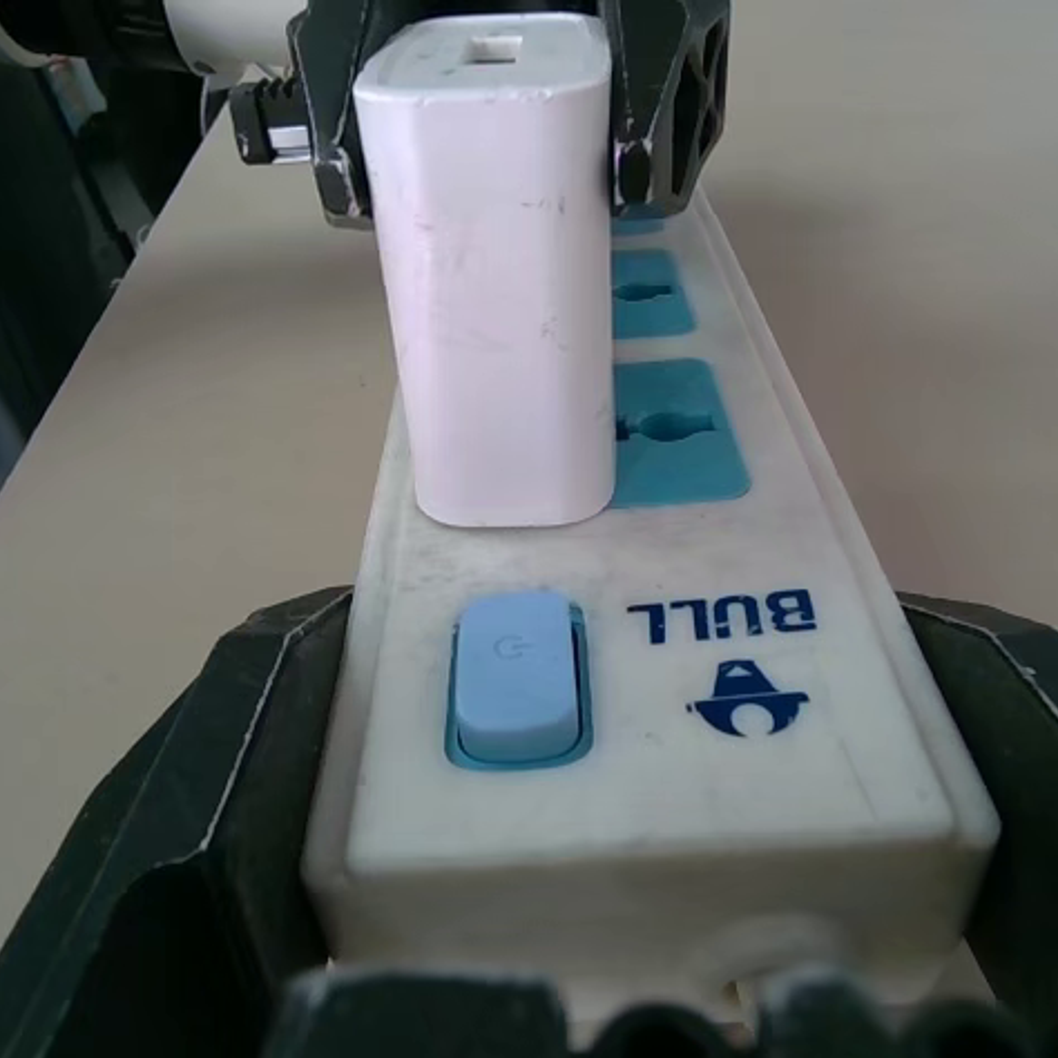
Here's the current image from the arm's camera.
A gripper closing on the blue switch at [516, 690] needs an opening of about 1.1 cm.
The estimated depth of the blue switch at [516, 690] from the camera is 7.6 cm.
